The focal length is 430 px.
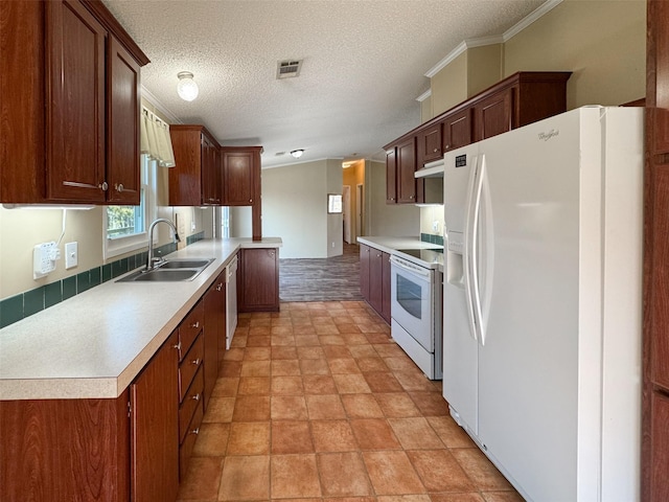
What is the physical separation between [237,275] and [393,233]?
7.77 m

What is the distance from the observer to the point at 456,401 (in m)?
2.49

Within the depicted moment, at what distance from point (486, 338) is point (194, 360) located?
1.46 meters

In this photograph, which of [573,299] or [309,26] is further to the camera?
[309,26]

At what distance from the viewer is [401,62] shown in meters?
3.67

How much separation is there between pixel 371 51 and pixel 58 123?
250cm

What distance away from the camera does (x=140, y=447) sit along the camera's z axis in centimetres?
131

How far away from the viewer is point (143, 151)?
2.91 m

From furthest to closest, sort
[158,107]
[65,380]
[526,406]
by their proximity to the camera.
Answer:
[158,107], [526,406], [65,380]

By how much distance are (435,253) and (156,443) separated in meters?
2.88

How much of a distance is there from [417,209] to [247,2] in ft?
34.9

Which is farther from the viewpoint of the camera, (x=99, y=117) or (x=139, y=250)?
(x=139, y=250)

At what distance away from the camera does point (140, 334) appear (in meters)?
1.48

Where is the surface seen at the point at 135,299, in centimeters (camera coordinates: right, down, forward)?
(-94, 23, 204)

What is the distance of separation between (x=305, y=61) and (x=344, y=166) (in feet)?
34.7

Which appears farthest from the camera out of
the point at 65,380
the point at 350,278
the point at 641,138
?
the point at 350,278

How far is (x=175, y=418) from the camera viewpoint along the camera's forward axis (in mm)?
1757

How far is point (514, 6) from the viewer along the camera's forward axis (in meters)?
2.81

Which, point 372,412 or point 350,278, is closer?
point 372,412

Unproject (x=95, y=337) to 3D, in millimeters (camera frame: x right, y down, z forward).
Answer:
(-807, 291, 1459)

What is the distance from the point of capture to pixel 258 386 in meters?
3.19

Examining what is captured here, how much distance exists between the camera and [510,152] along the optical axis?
1.83 metres

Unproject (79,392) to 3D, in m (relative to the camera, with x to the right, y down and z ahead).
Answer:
(-0.66, 0.37, 1.12)
